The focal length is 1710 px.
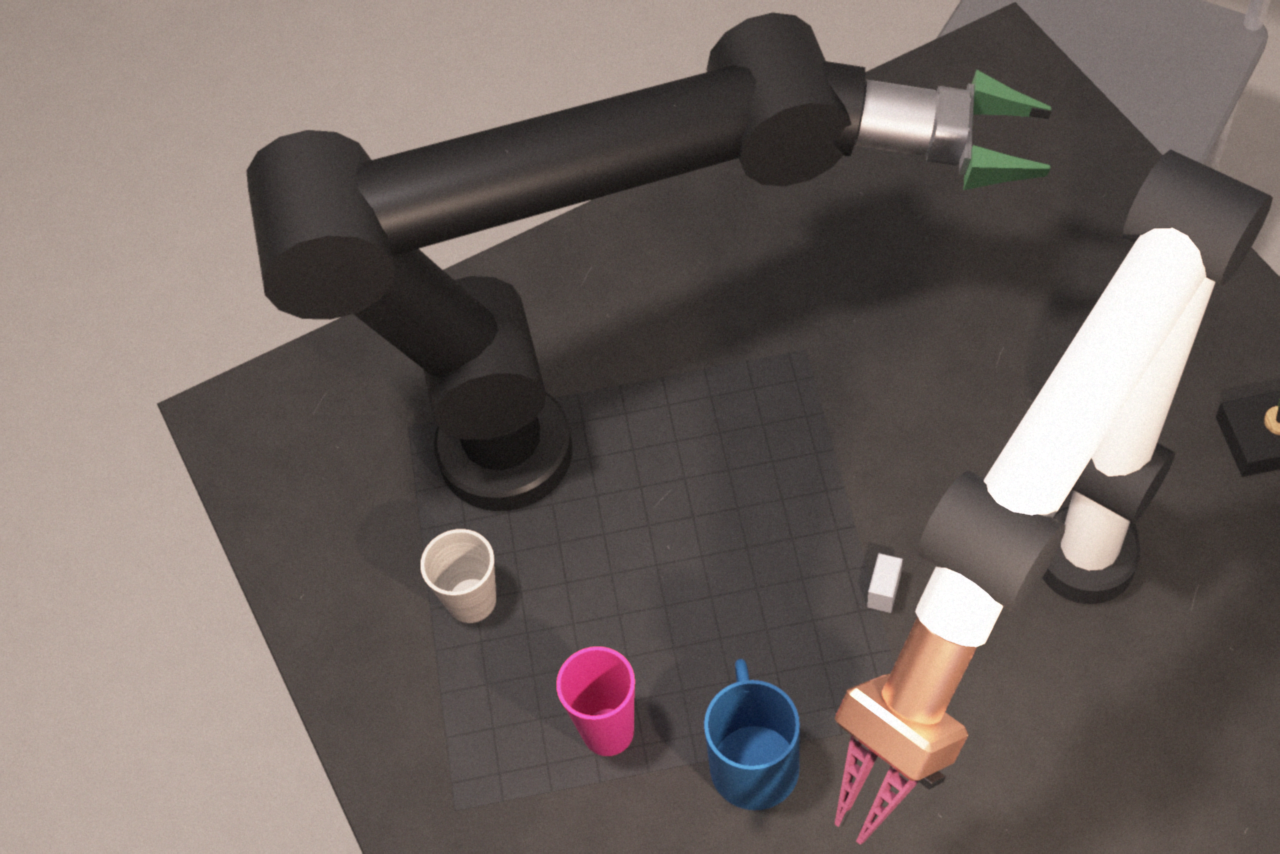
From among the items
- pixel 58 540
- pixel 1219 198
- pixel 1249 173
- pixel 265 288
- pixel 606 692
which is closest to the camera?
pixel 1219 198

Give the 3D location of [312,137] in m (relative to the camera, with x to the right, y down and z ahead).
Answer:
(-0.260, -0.230, 1.353)

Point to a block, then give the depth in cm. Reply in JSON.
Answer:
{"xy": [884, 583], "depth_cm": 156.6}

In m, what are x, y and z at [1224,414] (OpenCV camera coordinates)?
(0.564, -0.012, 1.645)

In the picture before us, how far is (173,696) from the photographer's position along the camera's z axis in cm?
260.8

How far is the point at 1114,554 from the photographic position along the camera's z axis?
1.543 m

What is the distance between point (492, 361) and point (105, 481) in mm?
1527

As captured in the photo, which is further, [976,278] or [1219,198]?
[976,278]

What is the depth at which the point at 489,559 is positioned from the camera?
158.0 cm

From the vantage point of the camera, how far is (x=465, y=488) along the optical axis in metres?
1.659

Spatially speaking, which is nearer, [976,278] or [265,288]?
[265,288]

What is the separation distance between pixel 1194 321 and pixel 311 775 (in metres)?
1.663

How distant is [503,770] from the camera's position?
153.8 cm

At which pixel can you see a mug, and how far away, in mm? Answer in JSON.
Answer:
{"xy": [753, 739], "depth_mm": 1530}

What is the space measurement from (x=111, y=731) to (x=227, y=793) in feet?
0.718

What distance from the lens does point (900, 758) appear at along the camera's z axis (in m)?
1.207

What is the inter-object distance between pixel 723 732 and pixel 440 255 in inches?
65.44

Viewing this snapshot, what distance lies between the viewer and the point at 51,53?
3.366 m

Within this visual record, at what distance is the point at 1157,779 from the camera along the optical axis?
58.49 inches
